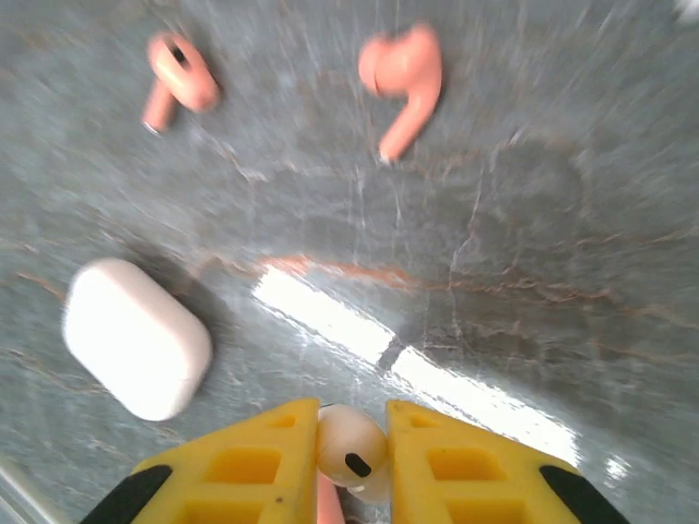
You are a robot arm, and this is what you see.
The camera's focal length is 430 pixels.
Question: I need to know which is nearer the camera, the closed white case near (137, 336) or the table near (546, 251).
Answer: The table

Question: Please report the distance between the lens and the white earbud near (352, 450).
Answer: Around 8.2 centimetres

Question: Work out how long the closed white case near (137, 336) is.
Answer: Around 6.1 centimetres

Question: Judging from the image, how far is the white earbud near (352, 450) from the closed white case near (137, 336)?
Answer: Around 9.6 centimetres

